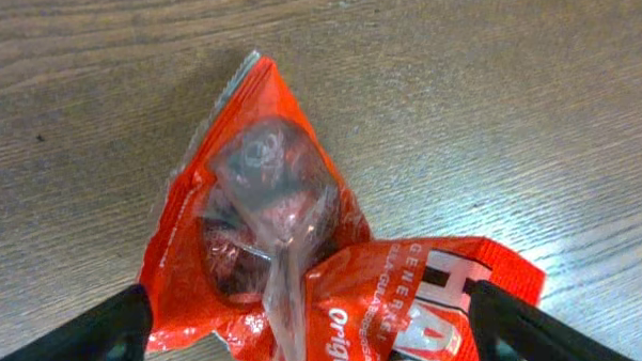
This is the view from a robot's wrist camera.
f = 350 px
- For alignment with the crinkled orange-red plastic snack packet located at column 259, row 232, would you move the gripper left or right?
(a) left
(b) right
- a
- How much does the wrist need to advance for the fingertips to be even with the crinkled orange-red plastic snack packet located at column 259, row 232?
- 1.6 cm
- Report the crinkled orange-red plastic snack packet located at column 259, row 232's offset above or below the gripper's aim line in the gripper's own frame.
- up by 1.2 cm
